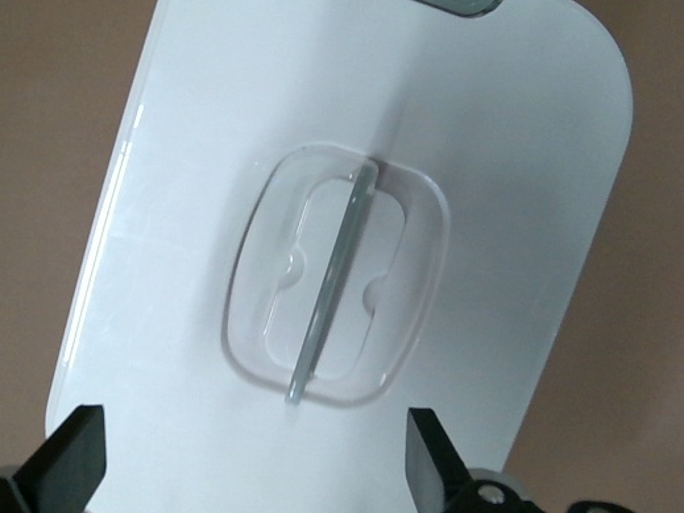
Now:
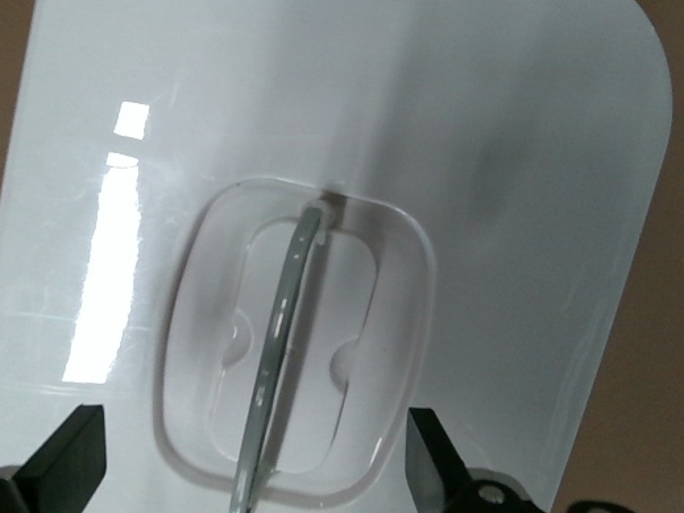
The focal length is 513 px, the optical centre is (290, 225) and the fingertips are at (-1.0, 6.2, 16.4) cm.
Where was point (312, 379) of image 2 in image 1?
[348, 304]
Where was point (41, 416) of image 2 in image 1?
[133, 320]
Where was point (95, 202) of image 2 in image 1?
[194, 152]
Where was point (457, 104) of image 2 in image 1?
[475, 103]
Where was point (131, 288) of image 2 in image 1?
[213, 223]
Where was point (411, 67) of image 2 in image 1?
[443, 71]
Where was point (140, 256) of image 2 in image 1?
[223, 198]
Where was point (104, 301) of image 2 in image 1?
[192, 231]
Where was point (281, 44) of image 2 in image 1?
[348, 43]
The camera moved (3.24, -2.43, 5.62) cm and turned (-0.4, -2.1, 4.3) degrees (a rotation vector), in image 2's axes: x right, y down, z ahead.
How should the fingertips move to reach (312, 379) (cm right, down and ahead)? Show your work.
Match in image 1: (348, 304)
Lens distortion: small
Without the rotation = (348, 304) rotated by (0.4, 2.1, -4.3) degrees = (373, 295)
Shift in y = 295 - 379 = -84 px
Pixels from centre = 295 - 225 = 70 px
Depth = (focal length * move down - pixels from centre * move ahead) / shift = (513 * (-2.43) - 70 * 5.62) / (-84) = (-1246.59 - 393.4) / (-84) = -1639.99 / (-84) = 19.5 cm
Right of the camera = (x - centre x) * depth / focal length = (312 - 290) * 19.5 / 513 = 0.8 cm
Down from the camera = (y - centre y) * depth / focal length = (379 - 225) * 19.5 / 513 = 5.9 cm
From the fingertips = (right, down, depth) - fingertips = (0.8, 5.9, 19.5) - (-1.0, 6.2, 16.4) = (1.8, -0.3, 3.1) cm
Between the fingers? no
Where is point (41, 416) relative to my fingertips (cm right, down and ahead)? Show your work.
Match in image 1: (133, 320)
Lens distortion: small
Without the rotation = (133, 320) rotated by (0.4, 2.1, -4.3) degrees = (161, 326)
Shift in x = 161 - 41 = 120 px
Pixels from centre = 161 - 290 = -129 px
Depth = (focal length * move right - pixels from centre * move ahead) / shift = (513 * 3.24 - (-129) * 5.62) / 120 = (1662.12 - (-724.98)) / 120 = 2387.1 / 120 = 19.9 cm
Right of the camera = (x - centre x) * depth / focal length = (41 - 290) * 19.9 / 513 = -9.7 cm
Down from the camera = (y - centre y) * depth / focal length = (416 - 225) * 19.9 / 513 = 7.4 cm
From the fingertips = (right, down, depth) - fingertips = (-9.7, 7.4, 19.9) - (-1.0, 6.2, 16.4) = (-8.7, 1.2, 3.5) cm
Between the fingers? no
